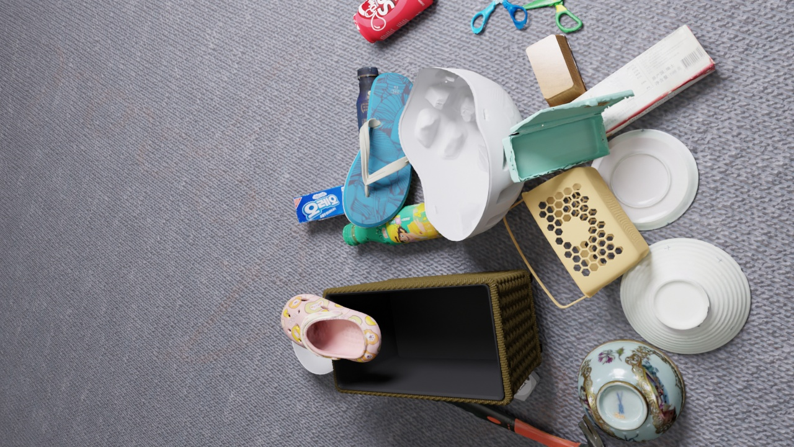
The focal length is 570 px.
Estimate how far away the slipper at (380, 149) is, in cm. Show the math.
Opposite edges: (406, 77), (365, 227)
True size across the view ≈ 27.9 cm
Size in pixels = √((406 - 365)² + (227 - 77)²) = 156 px
Depth = focal length · true size / size in pixels = 570 · 27.9 / 156 = 101.9 cm
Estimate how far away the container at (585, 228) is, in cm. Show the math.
Opposite edges: (539, 184), (608, 285)
True size across the view ≈ 18.7 cm
Size in pixels = √((608 - 539)² + (285 - 184)²) = 122 px
Depth = focal length · true size / size in pixels = 570 · 18.7 / 122 = 87.4 cm
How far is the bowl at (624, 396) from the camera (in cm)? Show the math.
Opposite edges: (578, 390), (685, 390)
True size across the view ≈ 16.4 cm
Size in pixels = 685 - 578 = 107 px
Depth = focal length · true size / size in pixels = 570 · 16.4 / 107 = 87.4 cm
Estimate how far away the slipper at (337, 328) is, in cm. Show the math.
Opposite edges: (282, 311), (380, 349)
True size across the view ≈ 16.6 cm
Size in pixels = √((380 - 282)² + (349 - 311)²) = 105 px
Depth = focal length · true size / size in pixels = 570 · 16.6 / 105 = 90.1 cm
